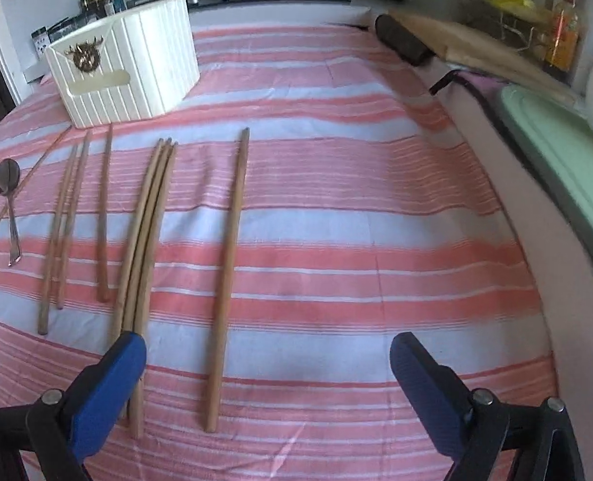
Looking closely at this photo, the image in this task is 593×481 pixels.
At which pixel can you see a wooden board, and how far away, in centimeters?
[481, 40], 33.2 centimeters

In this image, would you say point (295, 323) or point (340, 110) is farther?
point (340, 110)

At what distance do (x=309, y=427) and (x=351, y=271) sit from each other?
8.7 cm

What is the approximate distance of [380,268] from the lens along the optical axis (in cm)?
16.8

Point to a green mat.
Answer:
(587, 180)

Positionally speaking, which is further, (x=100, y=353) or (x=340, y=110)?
(x=340, y=110)

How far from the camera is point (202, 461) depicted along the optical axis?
102 millimetres

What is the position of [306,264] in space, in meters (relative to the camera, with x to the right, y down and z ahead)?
(0.006, 0.014, 0.170)

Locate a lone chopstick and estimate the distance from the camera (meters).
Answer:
(228, 278), 0.164 meters

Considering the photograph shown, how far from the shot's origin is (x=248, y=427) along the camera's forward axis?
0.115 metres

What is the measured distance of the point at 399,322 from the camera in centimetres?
14.7

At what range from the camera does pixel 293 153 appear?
0.234m

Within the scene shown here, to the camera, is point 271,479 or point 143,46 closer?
point 271,479

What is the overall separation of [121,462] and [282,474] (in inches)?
3.06

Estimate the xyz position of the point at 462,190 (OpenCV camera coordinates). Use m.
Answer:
(0.126, -0.038, 0.198)

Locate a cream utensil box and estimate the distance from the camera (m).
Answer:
(125, 64), 0.228 m

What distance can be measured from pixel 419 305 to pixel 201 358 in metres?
0.118

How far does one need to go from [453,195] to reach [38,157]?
1.465ft

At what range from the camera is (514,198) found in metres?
0.169

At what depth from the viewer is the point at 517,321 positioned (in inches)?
5.30

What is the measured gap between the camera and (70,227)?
186 mm
